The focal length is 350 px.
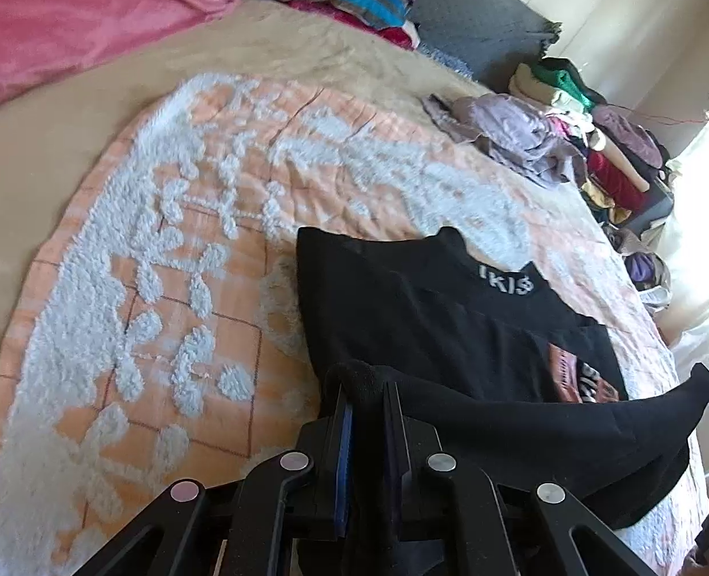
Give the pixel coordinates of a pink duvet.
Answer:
[40, 42]

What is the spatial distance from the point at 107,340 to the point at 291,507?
0.498ft

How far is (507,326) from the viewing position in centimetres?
27.7

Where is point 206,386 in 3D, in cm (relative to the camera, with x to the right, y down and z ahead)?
(-7.7, 5.0, 16.7)

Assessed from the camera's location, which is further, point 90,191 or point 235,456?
point 90,191

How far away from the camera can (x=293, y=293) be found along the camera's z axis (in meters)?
0.227

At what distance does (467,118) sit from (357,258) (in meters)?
0.607

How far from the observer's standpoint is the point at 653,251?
1334 mm

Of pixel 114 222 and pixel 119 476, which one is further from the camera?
pixel 114 222

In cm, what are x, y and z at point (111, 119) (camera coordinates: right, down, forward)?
(-24.9, -17.7, 26.8)

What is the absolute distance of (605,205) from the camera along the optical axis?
147.6 centimetres

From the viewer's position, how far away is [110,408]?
135 mm

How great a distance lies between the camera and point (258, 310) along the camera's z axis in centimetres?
20.8

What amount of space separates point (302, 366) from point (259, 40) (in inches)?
28.86

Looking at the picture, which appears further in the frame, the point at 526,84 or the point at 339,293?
the point at 526,84

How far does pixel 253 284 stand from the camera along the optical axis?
21.7 centimetres

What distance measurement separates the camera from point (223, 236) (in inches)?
8.96

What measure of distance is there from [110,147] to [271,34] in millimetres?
648

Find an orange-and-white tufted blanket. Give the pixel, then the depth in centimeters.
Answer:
(148, 300), 17.8 centimeters
